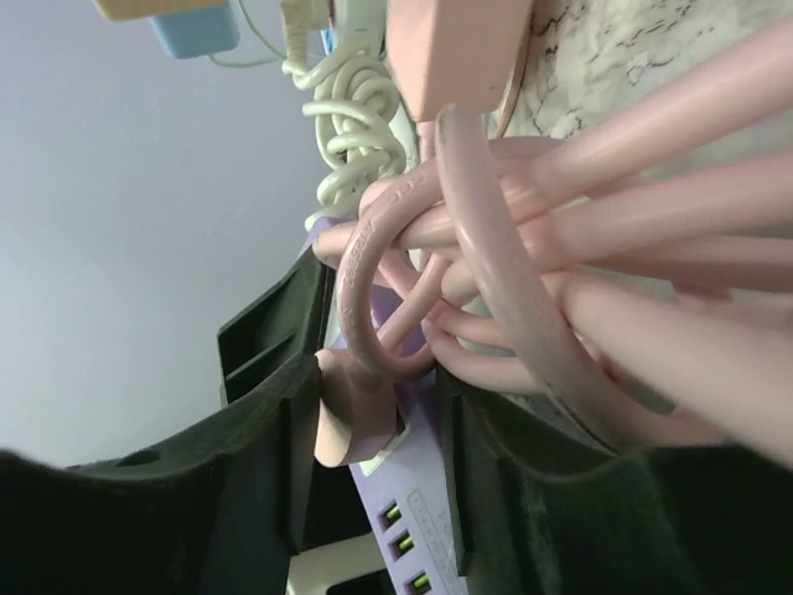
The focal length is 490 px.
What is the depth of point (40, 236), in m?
0.650
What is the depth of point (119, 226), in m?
0.668
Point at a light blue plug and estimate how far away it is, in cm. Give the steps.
Pixel: (191, 34)
Edge pixels: (160, 39), (235, 25)
Size in pixels = √((235 − 160)² + (39 − 25)²) = 76 px
Actual size ≈ 4.0 cm
Depth = focal length × actual size ÷ size in pixels = 490 × 4.0 ÷ 76 = 25.8 cm
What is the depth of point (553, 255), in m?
0.075
